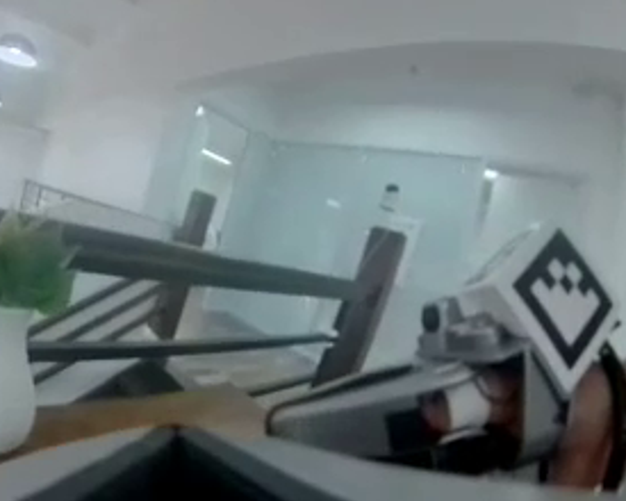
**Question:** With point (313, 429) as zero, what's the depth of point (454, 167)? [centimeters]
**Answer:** 335 cm

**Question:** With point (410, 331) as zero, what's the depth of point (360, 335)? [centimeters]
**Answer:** -183 cm

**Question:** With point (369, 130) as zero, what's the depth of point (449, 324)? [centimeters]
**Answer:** -368 cm

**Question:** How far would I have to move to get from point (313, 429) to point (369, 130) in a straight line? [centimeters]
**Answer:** 403 cm

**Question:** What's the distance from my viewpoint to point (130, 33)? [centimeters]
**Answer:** 335 cm

